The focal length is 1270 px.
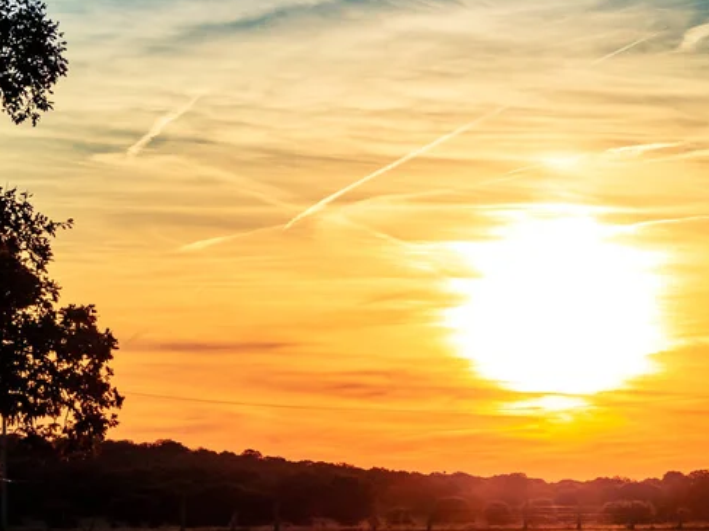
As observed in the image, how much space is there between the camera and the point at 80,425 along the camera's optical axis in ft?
82.5

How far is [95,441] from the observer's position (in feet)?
84.2

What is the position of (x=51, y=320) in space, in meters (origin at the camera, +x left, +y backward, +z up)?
(5.83, -24.39, -1.07)

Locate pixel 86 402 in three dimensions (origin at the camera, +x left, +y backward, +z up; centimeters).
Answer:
(529, -2505, -270)

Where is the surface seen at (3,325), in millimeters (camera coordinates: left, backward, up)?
(6623, -23882, -1127)

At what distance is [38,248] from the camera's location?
967 inches

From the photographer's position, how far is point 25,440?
81.8 ft

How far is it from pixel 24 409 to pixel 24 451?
112 centimetres

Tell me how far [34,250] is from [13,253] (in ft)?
1.66

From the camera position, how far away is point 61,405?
24.7m

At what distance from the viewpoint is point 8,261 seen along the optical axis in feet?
78.1

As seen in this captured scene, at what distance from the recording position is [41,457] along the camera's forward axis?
84.4ft

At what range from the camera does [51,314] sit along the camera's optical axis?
24525 mm

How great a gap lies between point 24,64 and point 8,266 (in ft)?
12.6

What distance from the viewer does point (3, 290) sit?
2379 centimetres
